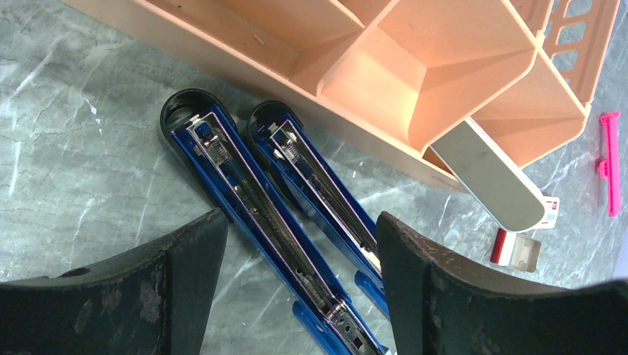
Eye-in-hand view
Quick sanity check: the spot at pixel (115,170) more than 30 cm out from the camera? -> no
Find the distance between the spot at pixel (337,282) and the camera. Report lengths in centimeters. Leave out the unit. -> 18.4
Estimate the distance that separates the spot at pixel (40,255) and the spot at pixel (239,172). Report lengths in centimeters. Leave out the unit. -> 8.6
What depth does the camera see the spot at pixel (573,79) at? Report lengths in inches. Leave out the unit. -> 8.1
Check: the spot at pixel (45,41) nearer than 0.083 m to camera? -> no
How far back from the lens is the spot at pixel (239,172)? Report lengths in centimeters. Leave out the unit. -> 14.8
